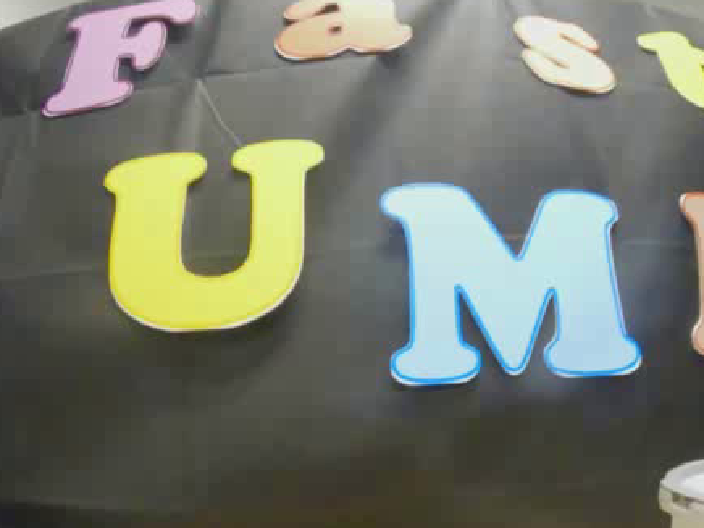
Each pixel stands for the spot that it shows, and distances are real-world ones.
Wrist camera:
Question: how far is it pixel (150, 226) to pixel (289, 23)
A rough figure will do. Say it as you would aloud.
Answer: twenty-one inches

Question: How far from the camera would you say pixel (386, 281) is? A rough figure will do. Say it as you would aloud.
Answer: twenty-eight inches

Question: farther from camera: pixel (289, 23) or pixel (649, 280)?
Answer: pixel (289, 23)

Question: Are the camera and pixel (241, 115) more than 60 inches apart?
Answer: no

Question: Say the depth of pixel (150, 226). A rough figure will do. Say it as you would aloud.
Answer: twenty-nine inches

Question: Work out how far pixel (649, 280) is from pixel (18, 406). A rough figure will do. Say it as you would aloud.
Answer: thirty-nine inches

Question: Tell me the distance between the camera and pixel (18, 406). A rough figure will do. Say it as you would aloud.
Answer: twenty-five inches

